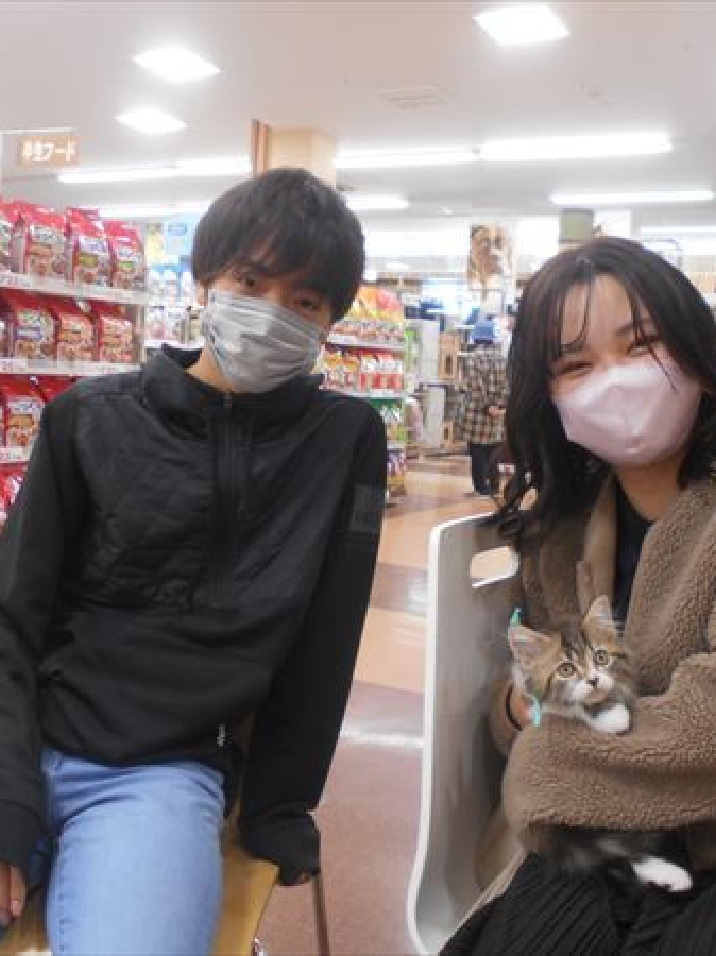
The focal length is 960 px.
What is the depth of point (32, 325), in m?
4.644
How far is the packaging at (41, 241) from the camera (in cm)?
464.0
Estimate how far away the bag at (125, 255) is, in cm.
504.7
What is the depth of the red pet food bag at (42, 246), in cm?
464.0
